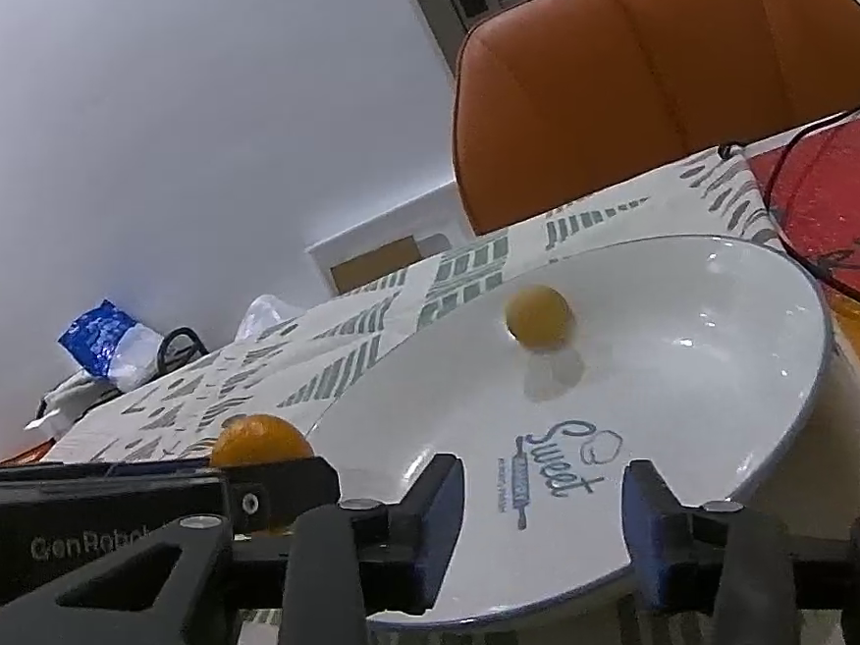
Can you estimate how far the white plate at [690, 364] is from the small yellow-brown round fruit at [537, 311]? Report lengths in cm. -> Approx. 7.5 centimetres
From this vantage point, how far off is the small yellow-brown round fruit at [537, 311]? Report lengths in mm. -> Approx. 319 millimetres
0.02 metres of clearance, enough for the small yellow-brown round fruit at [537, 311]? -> No
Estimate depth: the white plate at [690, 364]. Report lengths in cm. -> Approx. 27.7 centimetres
